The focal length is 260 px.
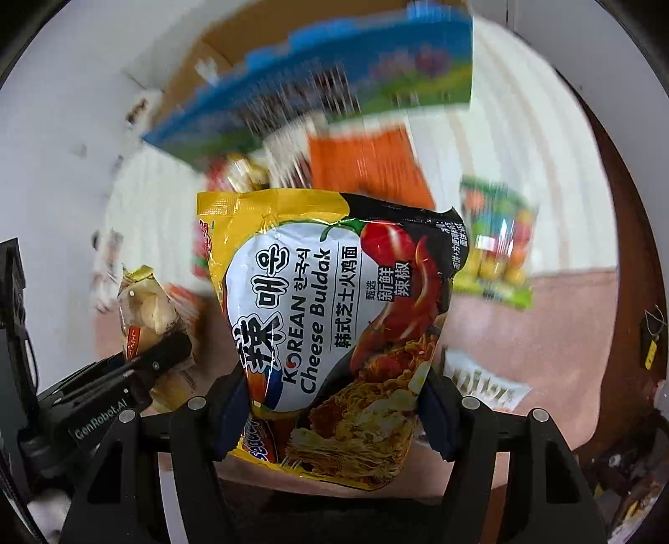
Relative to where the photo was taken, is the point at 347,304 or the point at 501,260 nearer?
the point at 347,304

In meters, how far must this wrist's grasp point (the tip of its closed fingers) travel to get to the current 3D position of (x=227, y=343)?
0.166

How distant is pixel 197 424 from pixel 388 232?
8.2 centimetres

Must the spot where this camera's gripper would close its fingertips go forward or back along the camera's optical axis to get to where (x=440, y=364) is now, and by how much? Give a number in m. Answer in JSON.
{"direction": "forward", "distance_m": 0.056}

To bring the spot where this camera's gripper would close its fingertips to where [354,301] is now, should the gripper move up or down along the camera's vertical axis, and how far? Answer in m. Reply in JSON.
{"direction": "up", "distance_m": 0.030}

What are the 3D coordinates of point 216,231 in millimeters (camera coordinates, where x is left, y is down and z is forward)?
(43, -19, 89)

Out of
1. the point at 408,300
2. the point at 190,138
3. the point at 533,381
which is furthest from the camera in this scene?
the point at 190,138

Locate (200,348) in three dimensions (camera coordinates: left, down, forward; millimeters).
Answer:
(150, 76, 261)

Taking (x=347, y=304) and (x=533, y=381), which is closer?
(x=347, y=304)

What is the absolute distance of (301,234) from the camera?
0.262 ft

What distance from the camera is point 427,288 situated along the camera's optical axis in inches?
3.09

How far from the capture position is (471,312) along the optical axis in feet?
0.586

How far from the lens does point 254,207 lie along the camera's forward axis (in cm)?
8.5

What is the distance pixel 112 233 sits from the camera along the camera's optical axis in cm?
39.3

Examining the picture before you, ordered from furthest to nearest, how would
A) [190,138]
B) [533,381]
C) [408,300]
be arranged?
[190,138] > [533,381] > [408,300]

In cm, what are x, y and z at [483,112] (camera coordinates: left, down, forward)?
(-14.6, -16.3, 17.7)

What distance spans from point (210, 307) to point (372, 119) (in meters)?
0.259

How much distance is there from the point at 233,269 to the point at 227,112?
204 mm

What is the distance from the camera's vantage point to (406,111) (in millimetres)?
201

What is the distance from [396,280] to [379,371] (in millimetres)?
30

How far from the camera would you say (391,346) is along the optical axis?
80 mm

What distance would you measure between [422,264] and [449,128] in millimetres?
193

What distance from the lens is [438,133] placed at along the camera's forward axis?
0.633 feet

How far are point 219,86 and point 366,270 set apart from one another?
0.681 ft

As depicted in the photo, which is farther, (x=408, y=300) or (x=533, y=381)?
(x=533, y=381)

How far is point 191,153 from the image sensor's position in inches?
10.07

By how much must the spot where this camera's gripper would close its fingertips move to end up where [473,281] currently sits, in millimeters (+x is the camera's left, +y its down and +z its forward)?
(-108, -37, 51)
